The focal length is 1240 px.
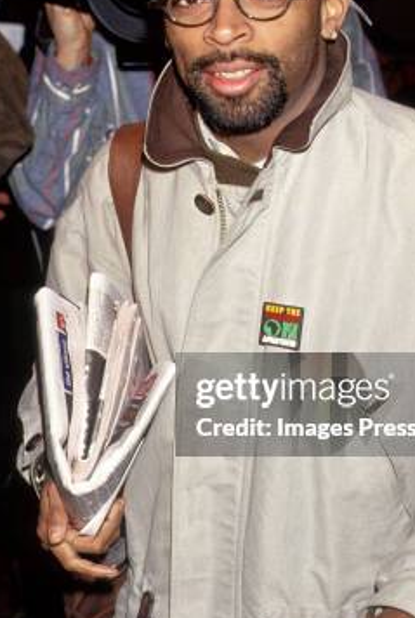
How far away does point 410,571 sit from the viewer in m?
1.80

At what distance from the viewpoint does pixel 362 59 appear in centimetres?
312

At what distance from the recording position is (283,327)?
1.98 metres

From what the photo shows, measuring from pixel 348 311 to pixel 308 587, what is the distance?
44cm

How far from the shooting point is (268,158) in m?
2.05

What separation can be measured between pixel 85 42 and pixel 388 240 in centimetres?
135

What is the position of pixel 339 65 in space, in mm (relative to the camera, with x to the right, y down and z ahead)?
(225, -416, 2095)

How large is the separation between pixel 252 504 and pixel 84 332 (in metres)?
0.38

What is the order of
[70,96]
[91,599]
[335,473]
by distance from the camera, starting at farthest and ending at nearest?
[70,96]
[91,599]
[335,473]

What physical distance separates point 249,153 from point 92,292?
0.38m

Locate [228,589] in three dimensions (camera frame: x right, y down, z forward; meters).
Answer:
(0.03, 0.45, 2.01)

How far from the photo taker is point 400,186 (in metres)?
2.00

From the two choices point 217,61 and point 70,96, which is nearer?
point 217,61

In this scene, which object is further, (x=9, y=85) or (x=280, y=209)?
(x=9, y=85)

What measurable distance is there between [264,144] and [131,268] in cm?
33

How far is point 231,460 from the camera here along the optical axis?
201cm

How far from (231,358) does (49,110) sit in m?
1.27

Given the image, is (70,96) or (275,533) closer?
(275,533)

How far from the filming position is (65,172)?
121 inches

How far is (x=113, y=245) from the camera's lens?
2.25 meters

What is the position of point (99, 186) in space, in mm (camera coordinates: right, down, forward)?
(-196, -222, 2255)

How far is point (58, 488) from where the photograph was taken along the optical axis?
6.31 feet

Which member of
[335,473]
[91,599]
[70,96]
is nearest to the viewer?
[335,473]
